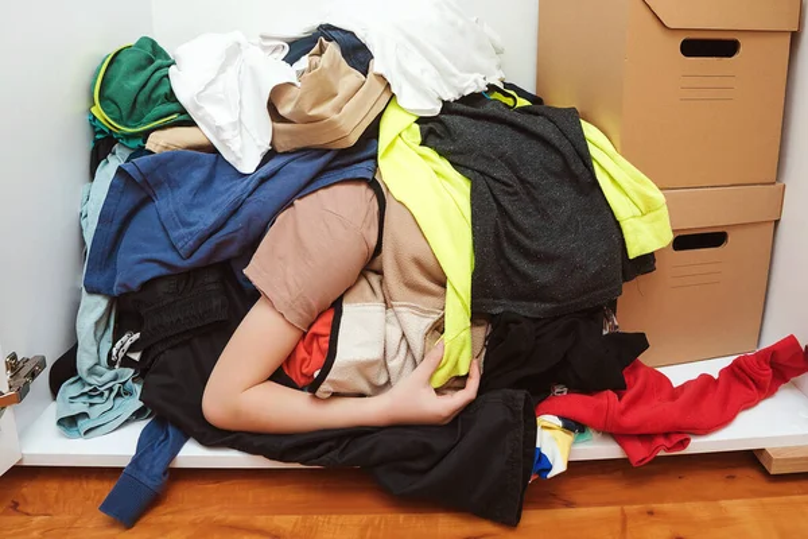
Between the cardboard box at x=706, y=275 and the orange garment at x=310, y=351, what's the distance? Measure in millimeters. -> 595 millimeters
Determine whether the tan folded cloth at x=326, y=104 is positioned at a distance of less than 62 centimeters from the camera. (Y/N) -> N
